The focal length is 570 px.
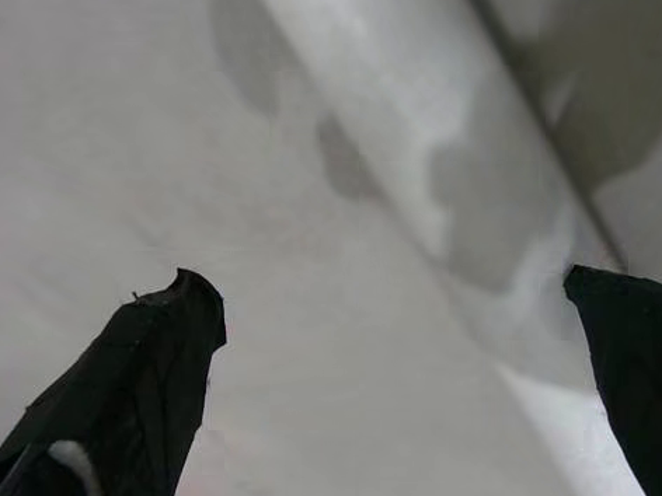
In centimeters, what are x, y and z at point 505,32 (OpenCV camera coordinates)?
(3.4, -4.2, 10.9)

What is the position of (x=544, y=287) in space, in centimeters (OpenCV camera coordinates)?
(4.3, 0.8, 11.4)

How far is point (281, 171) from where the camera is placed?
0.165m

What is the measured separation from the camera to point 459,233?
4.46 inches

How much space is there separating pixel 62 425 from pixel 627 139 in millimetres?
107

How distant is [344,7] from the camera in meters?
0.100

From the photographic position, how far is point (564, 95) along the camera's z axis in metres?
0.111

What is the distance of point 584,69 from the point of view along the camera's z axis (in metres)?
0.105

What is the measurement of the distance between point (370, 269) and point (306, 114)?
0.167 feet

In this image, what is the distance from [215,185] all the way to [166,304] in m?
0.105

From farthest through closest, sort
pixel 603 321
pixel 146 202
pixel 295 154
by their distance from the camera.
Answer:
pixel 146 202 → pixel 295 154 → pixel 603 321

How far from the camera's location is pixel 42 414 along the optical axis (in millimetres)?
66

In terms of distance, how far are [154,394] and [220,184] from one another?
11.3 cm

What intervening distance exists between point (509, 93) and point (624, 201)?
0.035 m

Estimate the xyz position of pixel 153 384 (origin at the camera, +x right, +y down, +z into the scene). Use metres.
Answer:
(-0.023, 0.018, 0.077)

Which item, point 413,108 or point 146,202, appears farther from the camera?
point 146,202

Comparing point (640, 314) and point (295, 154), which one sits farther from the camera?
point (295, 154)

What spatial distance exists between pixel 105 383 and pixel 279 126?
0.099 metres

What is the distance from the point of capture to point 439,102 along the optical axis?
103 millimetres

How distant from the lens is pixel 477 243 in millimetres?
113

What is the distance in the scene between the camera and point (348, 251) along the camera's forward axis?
0.561ft

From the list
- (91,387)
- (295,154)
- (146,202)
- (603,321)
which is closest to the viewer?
(91,387)

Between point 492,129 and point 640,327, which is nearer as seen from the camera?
point 640,327
